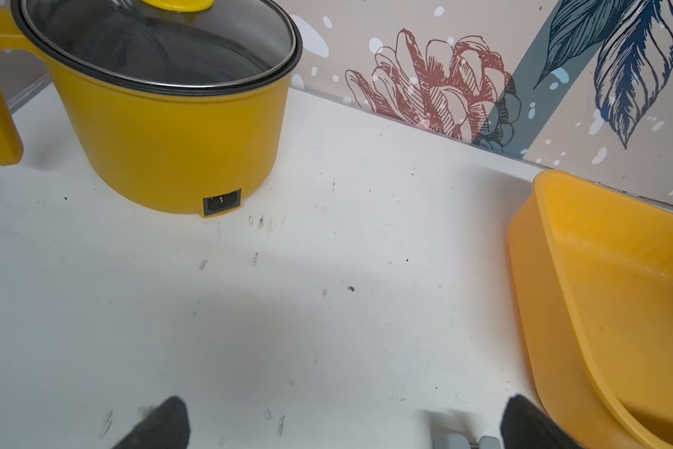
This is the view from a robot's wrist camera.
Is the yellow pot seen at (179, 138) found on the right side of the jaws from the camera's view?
no

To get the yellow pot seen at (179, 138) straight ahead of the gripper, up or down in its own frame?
up

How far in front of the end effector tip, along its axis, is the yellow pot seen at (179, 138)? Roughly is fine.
approximately 15 cm

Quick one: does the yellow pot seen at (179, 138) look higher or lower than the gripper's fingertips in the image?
higher

